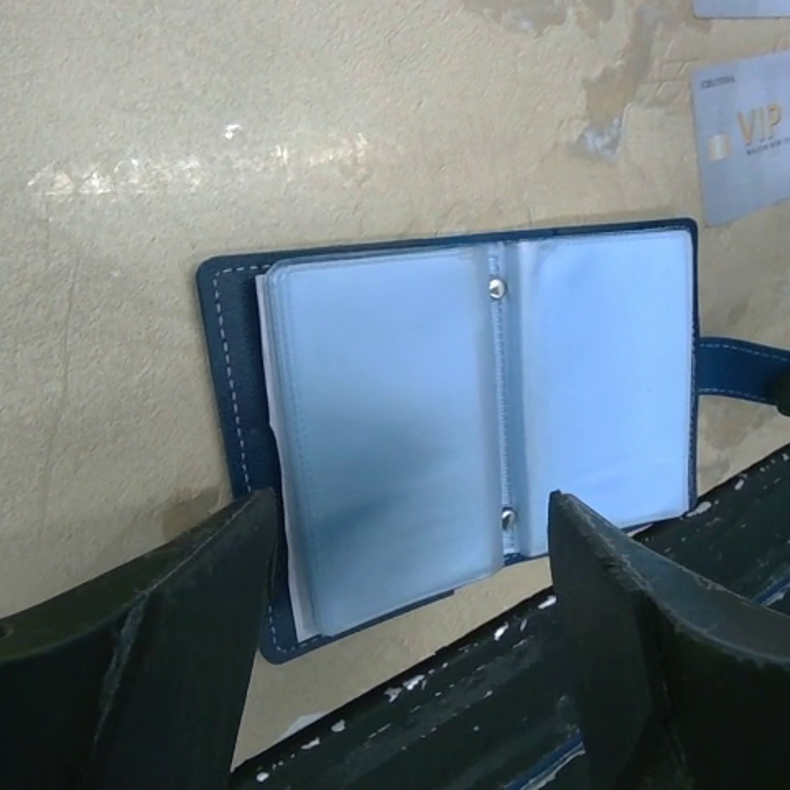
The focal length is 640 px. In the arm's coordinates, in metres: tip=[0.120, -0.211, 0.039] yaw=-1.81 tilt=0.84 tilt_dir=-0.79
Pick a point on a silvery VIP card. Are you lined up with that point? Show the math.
Silvery VIP card: pixel (761, 107)
Where the gripper would land if lowered straight down: (372, 484)
Offset right in the picture ≈ 0.163 m
Offset up in the picture ≈ 0.120 m
Picture right, in the arm's axes = (cos(yaw), sin(yaw)) = (cos(-1.81), sin(-1.81)) = (-0.237, -0.972)
Picture up, in the arm's axes = (-sin(yaw), cos(yaw)) = (0.972, -0.237)
Move = offset right × picture right + offset up × picture up = 0.163 × (-0.237, -0.972) + 0.120 × (0.972, -0.237) = (0.078, -0.187) m
Target = tip + move = (0.120, -0.211) + (0.078, -0.187) = (0.198, -0.398) m
Length of the move = √(0.078² + (-0.187)²) = 0.203 m
Lined up (within 0.02 m)? 0.203 ≥ 0.02, so no
